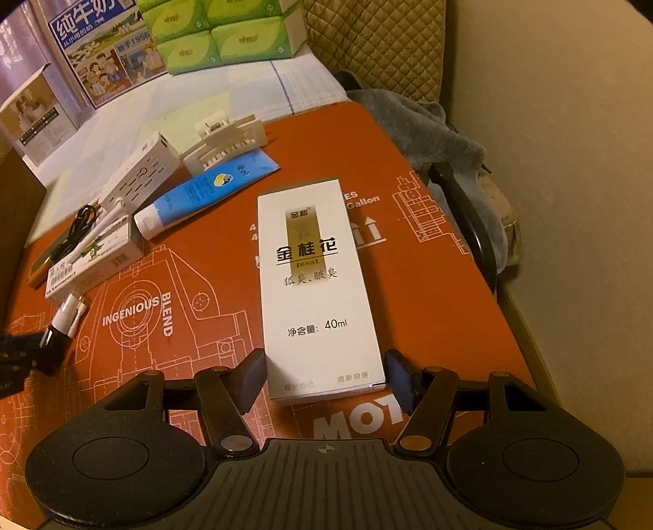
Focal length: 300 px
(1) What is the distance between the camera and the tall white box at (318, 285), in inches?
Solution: 6.1 inches
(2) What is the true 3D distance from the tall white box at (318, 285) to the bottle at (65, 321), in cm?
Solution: 24.9 centimeters
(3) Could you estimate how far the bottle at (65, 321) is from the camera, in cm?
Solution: 20.8 centimeters
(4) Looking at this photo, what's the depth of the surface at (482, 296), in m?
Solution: 0.194 meters
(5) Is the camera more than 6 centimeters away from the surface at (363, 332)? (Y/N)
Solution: Y
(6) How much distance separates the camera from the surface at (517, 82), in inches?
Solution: 19.3 inches
